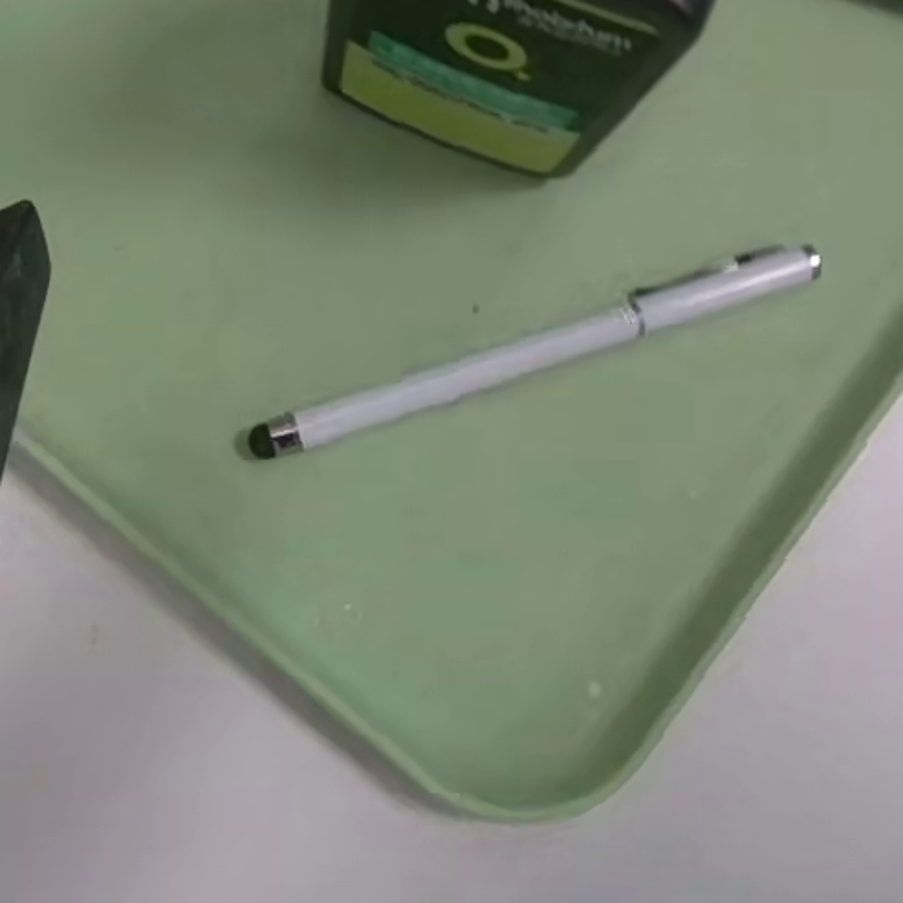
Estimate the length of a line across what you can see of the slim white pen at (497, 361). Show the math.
True size ~ 14.0 cm
Endpoints: (248, 444), (818, 255)
Size in the image = sqrt((818 - 248)**2 + (444 - 255)**2) = 601 px
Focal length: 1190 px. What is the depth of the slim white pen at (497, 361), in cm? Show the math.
Depth = focal length * true size / size in the image = 1190 * 14.0 / 601 = 27.7 cm
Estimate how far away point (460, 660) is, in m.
0.259
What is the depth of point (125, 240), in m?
0.269
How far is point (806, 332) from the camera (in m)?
0.282
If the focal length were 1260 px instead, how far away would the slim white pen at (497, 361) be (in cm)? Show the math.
Depth = focal length * true size / size in the image = 1260 * 14.0 / 601 = 29.4 cm
